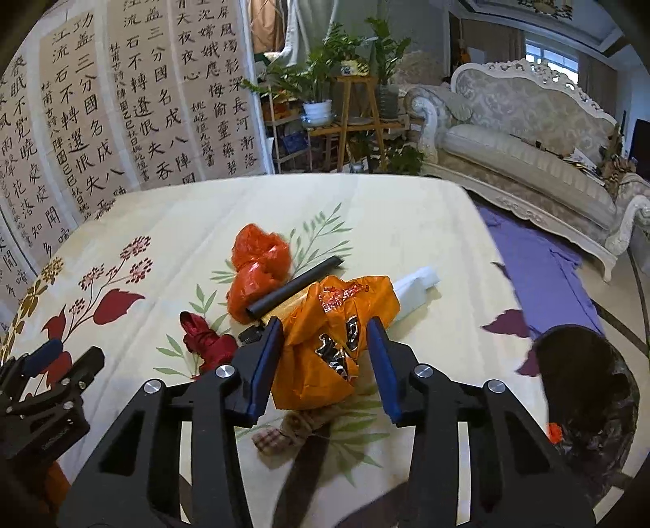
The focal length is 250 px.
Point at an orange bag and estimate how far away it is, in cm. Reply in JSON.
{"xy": [317, 373], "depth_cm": 10.6}
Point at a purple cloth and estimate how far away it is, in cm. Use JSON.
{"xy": [540, 266], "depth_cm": 96.7}
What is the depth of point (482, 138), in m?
1.167
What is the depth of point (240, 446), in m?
0.116
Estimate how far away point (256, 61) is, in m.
0.945
